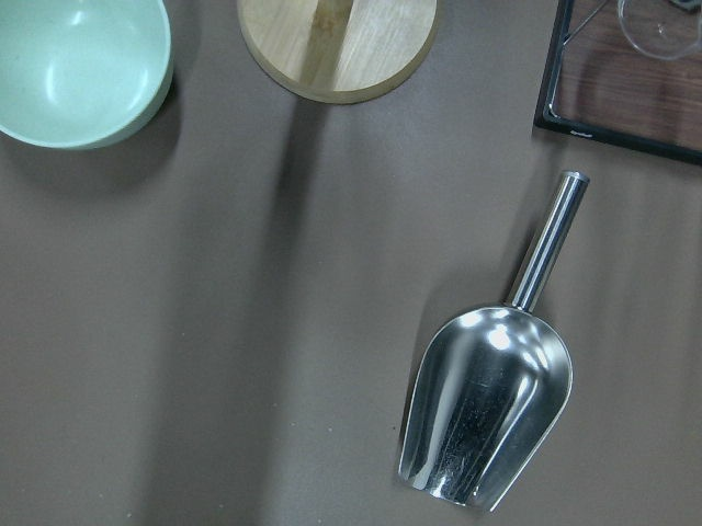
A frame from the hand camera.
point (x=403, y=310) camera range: 369 millimeters.
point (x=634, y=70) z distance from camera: 377 millimeters.
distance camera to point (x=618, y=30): 377 millimeters.
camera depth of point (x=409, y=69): 372 millimeters.
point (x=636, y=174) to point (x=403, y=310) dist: 203 millimeters.
